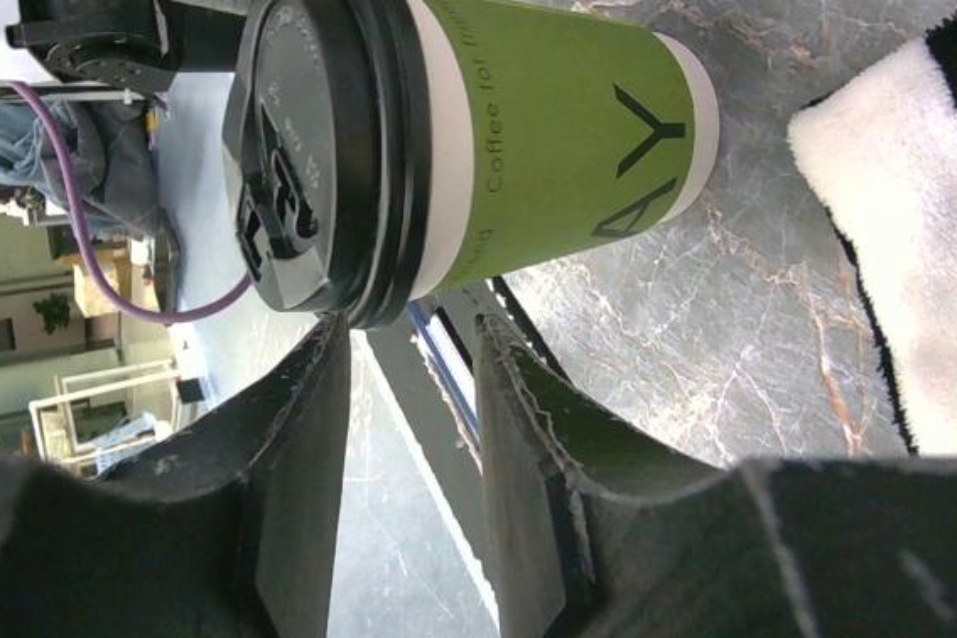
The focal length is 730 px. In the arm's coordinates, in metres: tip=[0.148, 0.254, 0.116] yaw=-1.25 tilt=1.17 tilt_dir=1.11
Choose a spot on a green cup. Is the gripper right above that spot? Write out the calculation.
Green cup: pixel (468, 134)
Spot straight below the gripper: (746, 268)
Gap right in the image ≈ 0.001 m
Gap up in the image ≈ 0.039 m
Image right, in the arm's axes = (cos(yaw), sin(yaw)) = (cos(-1.25), sin(-1.25)) = (0.315, -0.949)
Image up, in the arm's axes = (-sin(yaw), cos(yaw)) = (0.949, 0.315)
Move = gap right × image right + gap up × image up = 0.001 × (0.315, -0.949) + 0.039 × (0.949, 0.315) = (0.037, 0.011) m
Goal = tip + move = (0.148, 0.254) + (0.037, 0.011) = (0.185, 0.265) m
Distance to move = √(0.037² + 0.011²) = 0.039 m
Lined up (within 0.02 m)? 0.039 ≥ 0.02, so no
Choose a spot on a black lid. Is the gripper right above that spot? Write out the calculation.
Black lid: pixel (324, 125)
Spot straight below the gripper: (746, 268)
Gap right in the image ≈ -0.010 m
Gap up in the image ≈ 0.040 m
Image right, in the arm's axes = (cos(yaw), sin(yaw)) = (cos(-1.25), sin(-1.25)) = (0.315, -0.949)
Image up, in the arm's axes = (-sin(yaw), cos(yaw)) = (0.949, 0.315)
Move = gap right × image right + gap up × image up = -0.010 × (0.315, -0.949) + 0.040 × (0.949, 0.315) = (0.035, 0.022) m
Goal = tip + move = (0.148, 0.254) + (0.035, 0.022) = (0.183, 0.276) m
Distance to move = √(0.035² + 0.022²) = 0.041 m
Lined up (within 0.02 m)? 0.041 ≥ 0.02, so no
